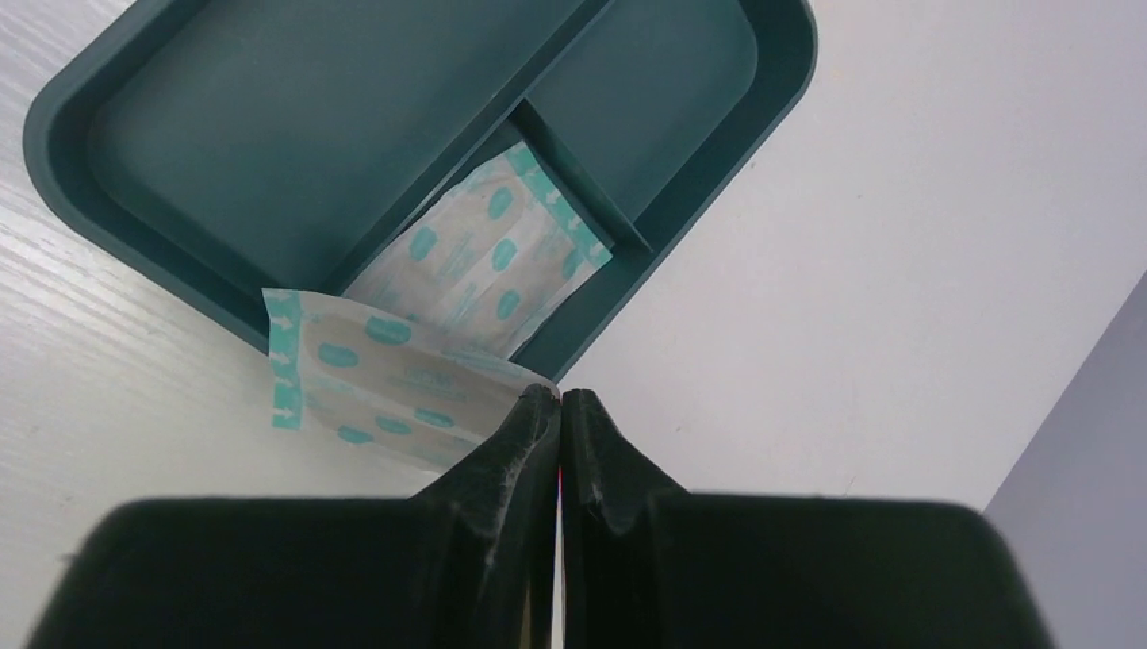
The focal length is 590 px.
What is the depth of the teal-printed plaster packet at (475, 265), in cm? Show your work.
Physical size ≈ 6.2 cm
Opposite edges: (427, 212), (536, 331)
Apparent size = √((536 - 427)² + (331 - 212)²) = 161 px
Depth = focal length × physical size / apparent size = 590 × 6.2 / 161 = 22.7 cm
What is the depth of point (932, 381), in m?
0.38
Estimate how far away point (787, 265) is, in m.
0.29
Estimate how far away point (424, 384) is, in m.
0.18
